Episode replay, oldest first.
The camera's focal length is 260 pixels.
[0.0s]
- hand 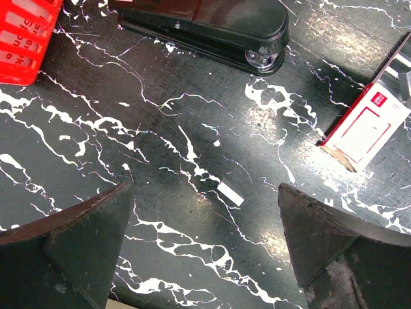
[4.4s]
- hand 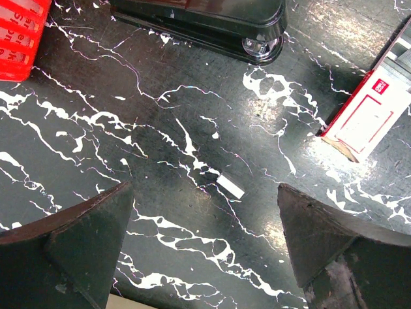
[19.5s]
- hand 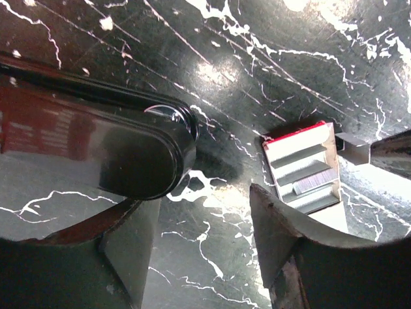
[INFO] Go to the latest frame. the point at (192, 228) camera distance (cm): 17.2
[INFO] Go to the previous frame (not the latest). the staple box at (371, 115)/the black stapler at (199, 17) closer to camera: black stapler
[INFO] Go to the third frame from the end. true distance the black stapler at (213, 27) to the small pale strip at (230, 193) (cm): 13.4
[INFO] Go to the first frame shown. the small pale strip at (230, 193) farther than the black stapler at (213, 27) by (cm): 5.4
